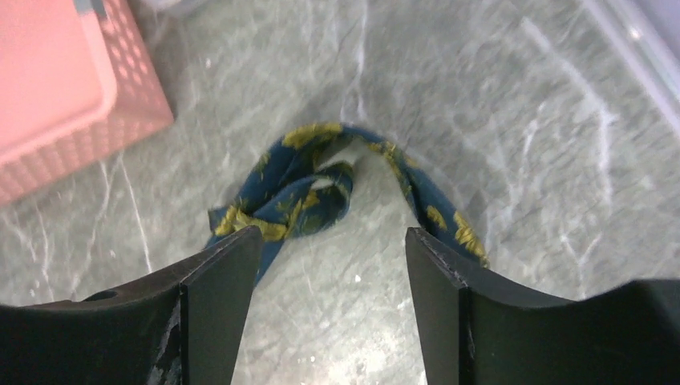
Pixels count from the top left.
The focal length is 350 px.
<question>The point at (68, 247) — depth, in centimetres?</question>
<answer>The depth is 31.8 cm.</answer>
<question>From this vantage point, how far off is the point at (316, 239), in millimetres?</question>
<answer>The camera is 288 mm from the point at (316, 239).</answer>
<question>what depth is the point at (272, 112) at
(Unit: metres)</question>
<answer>Roughly 0.289 m.</answer>
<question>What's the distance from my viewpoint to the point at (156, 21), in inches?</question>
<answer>Around 11.8 in.</answer>
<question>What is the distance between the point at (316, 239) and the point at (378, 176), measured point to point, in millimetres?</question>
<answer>I'd say 73 mm.</answer>
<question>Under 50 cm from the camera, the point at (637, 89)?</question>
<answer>Yes.</answer>
